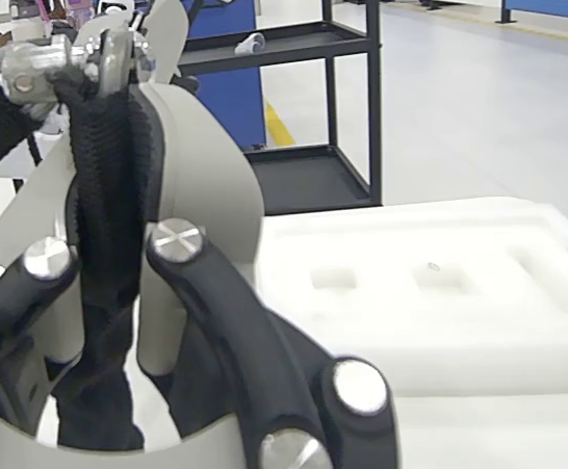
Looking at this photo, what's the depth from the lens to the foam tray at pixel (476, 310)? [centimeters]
47.1
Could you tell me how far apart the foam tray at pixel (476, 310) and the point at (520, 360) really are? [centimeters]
4.8
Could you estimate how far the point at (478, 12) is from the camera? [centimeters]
461.6
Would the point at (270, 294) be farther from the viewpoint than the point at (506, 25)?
Nope.
